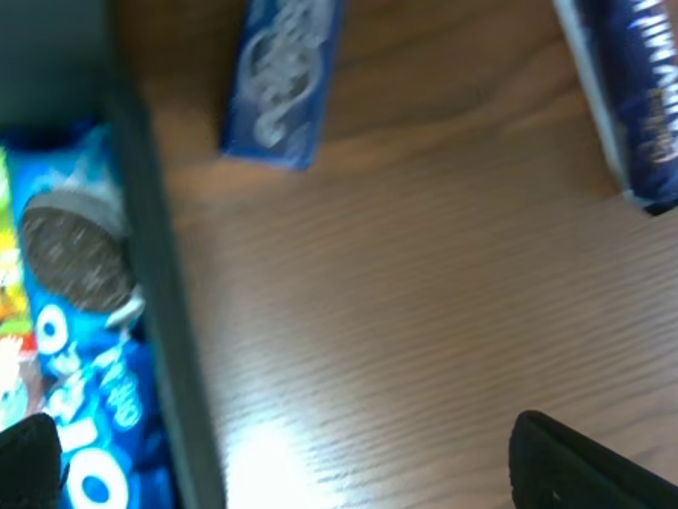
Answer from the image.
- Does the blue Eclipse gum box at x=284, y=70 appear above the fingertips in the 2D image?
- Yes.
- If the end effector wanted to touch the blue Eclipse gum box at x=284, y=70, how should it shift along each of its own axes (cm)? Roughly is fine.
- 0 cm right, 6 cm up and 14 cm forward from the fingertips.
